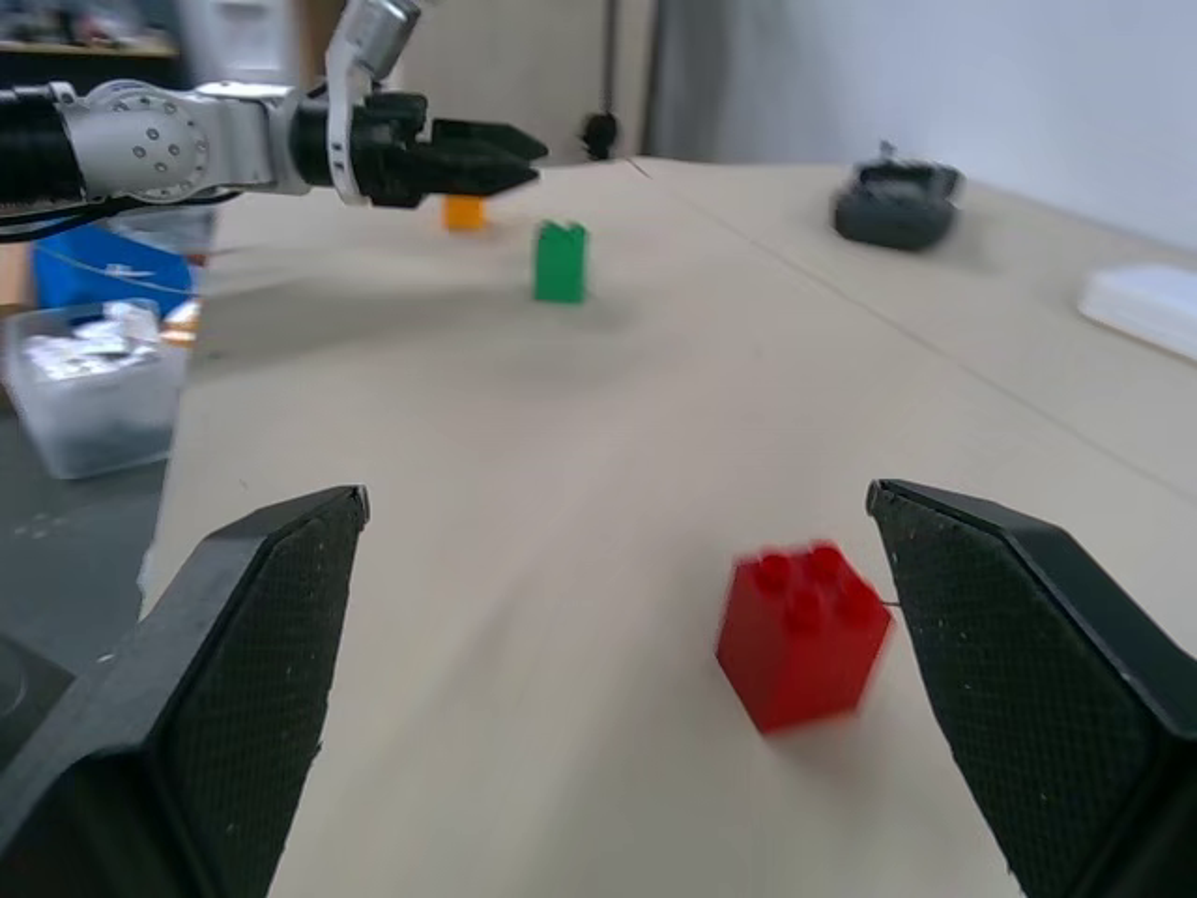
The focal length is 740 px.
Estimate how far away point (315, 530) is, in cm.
8.5
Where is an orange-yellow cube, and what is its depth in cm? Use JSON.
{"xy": [472, 214], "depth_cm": 54.7}
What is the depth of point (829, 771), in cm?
18.9
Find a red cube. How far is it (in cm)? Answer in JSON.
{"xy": [805, 622], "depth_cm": 18.6}
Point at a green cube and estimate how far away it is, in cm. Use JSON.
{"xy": [563, 242], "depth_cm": 43.3}
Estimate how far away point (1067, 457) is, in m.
0.33
